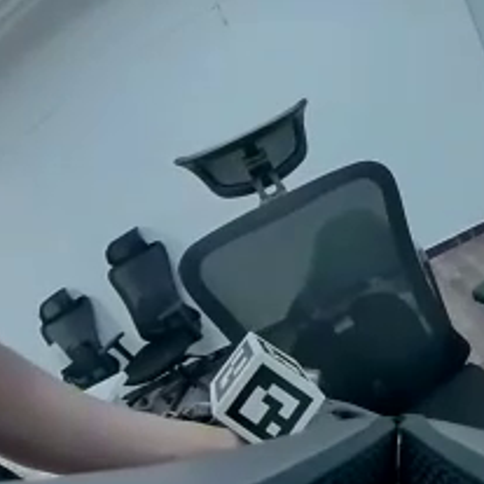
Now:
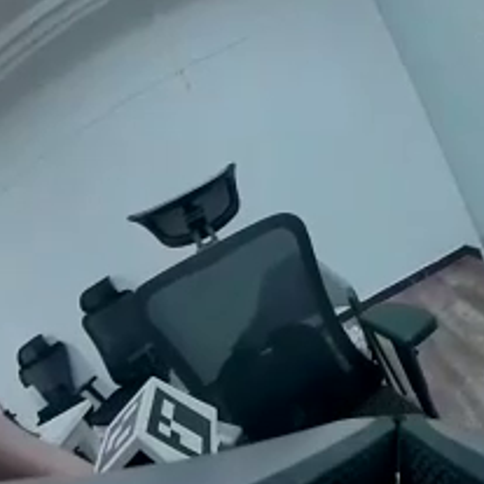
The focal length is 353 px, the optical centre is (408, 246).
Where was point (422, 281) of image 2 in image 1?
[467, 243]
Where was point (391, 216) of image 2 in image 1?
[442, 171]
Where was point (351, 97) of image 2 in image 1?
[406, 40]
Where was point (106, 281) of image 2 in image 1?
[134, 232]
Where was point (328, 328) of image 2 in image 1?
[416, 297]
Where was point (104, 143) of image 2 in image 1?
[132, 84]
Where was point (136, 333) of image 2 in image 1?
[167, 288]
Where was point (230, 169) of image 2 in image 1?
[299, 107]
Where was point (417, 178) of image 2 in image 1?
[471, 133]
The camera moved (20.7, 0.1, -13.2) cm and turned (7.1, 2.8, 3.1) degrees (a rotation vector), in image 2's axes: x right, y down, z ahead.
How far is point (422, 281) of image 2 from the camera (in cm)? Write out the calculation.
In image 1: (467, 243)
Lens distortion: small
Without the rotation = (467, 243) rotated by (-7.1, -2.8, -3.1) degrees = (451, 284)
Parallax in x = 451 - 422 = 29 px
Pixels from centre = 451 - 408 = 43 px
Depth = (focal length × move right - pixels from centre × move ahead) / parallax = (353 × 20.7 - 43 × (-13.2)) / 29 = (7307.1 - (-567.6)) / 29 = 7874.7 / 29 = 271.5 cm
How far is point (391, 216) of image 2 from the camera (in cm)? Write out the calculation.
In image 1: (442, 171)
Lens distortion: small
Without the rotation = (442, 171) rotated by (-7.1, -2.8, -3.1) degrees = (421, 215)
Parallax in x = 421 - 391 = 30 px
Pixels from centre = 421 - 408 = 13 px
Depth = (focal length × move right - pixels from centre × move ahead) / parallax = (353 × 20.7 - 13 × (-13.2)) / 30 = (7307.1 - (-171.6)) / 30 = 7478.7 / 30 = 249.3 cm
